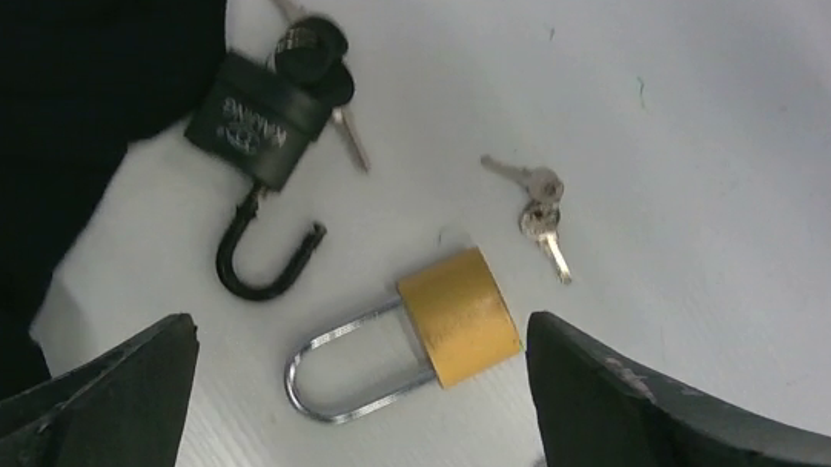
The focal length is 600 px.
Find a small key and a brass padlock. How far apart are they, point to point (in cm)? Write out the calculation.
Small key: at (538, 220), depth ≈ 31.0 cm
Brass padlock: at (453, 301), depth ≈ 28.8 cm
Difference in the image plane ≈ 6.2 cm
Depth difference = 31.0 - 28.8 = 2.2 cm
Straight-line distance = sqrt(difference in the image plane^2 + depth difference^2) = sqrt(6.2^2 + 2.2^2) = 6.6 cm
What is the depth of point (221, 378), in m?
0.292
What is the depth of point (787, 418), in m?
0.319
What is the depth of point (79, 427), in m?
0.088
